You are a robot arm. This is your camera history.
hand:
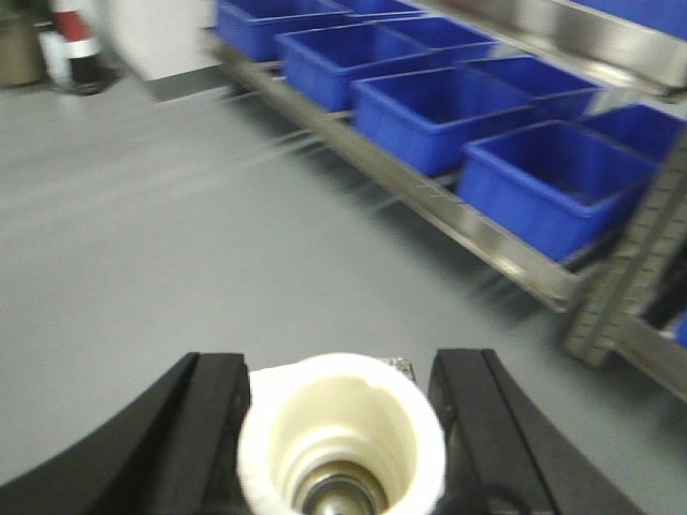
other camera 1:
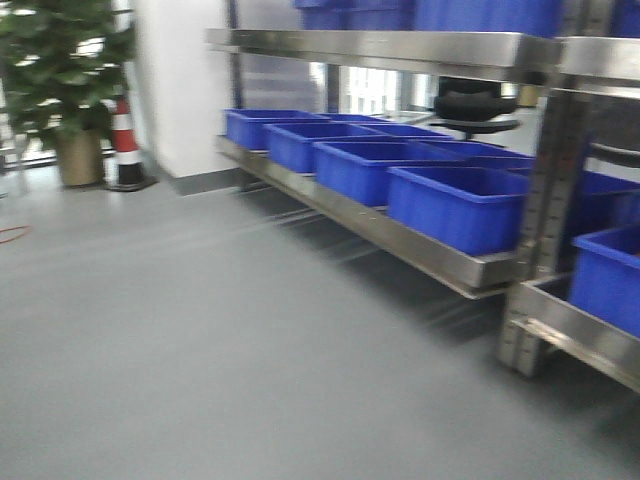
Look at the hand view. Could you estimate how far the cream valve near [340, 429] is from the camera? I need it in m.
0.22m, roughly.
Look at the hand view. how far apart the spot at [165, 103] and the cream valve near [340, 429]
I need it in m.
About 2.44m apart.
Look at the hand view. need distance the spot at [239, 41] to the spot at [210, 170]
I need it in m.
Around 0.50m, point to point.
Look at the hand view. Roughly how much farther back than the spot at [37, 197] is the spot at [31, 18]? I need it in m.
The gap is 0.48m.
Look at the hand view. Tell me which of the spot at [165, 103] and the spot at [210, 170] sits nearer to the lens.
Looks like the spot at [210, 170].
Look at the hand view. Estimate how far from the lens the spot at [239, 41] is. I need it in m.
Roughly 2.01m.
